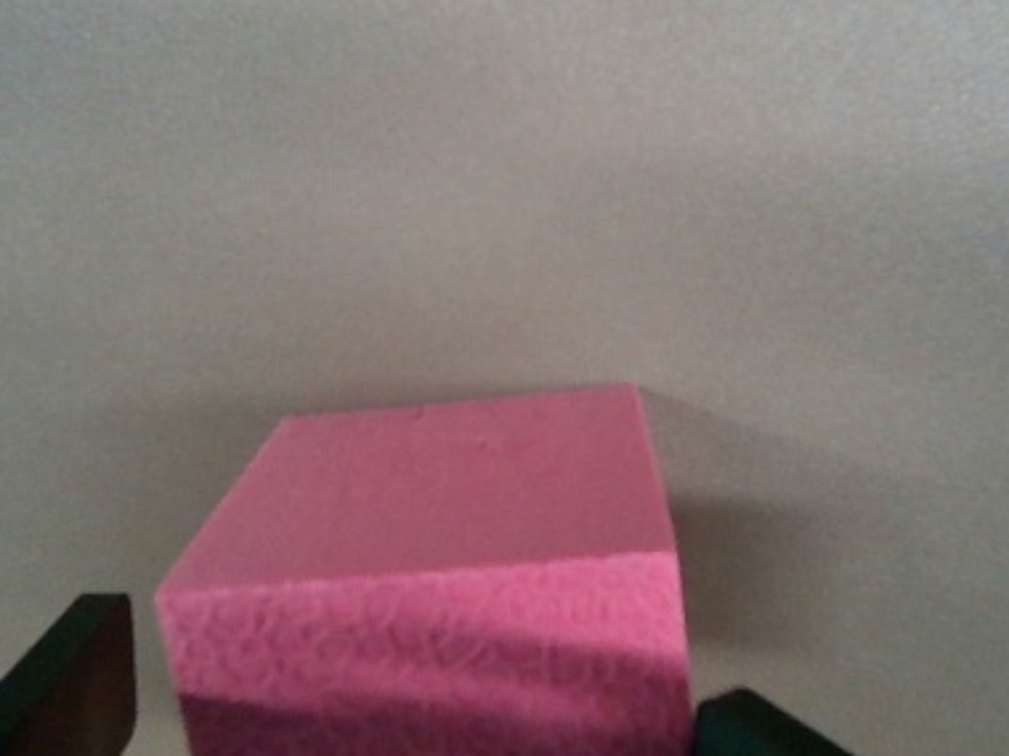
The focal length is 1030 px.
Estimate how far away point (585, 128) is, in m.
0.159
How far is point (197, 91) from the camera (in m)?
0.162
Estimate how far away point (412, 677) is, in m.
0.113
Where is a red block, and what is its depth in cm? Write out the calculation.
Pixel: (426, 656)
Opposite edges: (174, 681), (685, 636)
Span in pixels = √((685 - 174)² + (681 - 636)²) = 513 px
Physical span ≈ 5.6 cm
Depth = focal length · physical span / span in pixels = 1030 · 5.6 / 513 = 11.2 cm
